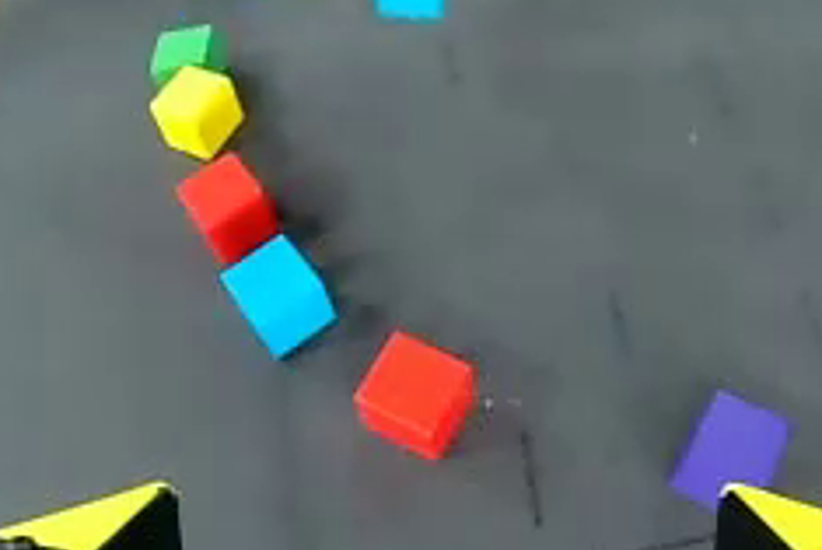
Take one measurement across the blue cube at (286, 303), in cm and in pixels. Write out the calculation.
Physical size ≈ 3.8 cm
Edges: (252, 255), (309, 335)
Size in the image = √((309 − 252)² + (335 − 255)²) = 98 px
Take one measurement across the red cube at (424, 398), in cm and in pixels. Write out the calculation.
Physical size ≈ 3.6 cm
Edges: (370, 371), (463, 418)
Size in the image = √((463 − 370)² + (418 − 371)²) = 104 px
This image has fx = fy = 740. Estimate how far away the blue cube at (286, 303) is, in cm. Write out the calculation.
Depth = focal length × physical size ÷ size in the image = 740 × 3.8 ÷ 98 = 28.7 cm
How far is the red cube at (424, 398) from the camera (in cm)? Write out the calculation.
Depth = focal length × physical size ÷ size in the image = 740 × 3.6 ÷ 104 = 25.6 cm
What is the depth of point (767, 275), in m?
0.300
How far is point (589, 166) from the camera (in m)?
0.335
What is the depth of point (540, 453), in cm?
26.3
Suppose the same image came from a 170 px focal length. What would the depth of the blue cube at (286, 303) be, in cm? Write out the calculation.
Depth = focal length × physical size ÷ size in the image = 170 × 3.8 ÷ 98 = 6.6 cm
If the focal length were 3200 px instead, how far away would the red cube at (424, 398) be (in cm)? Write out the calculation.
Depth = focal length × physical size ÷ size in the image = 3200 × 3.6 ÷ 104 = 110.8 cm
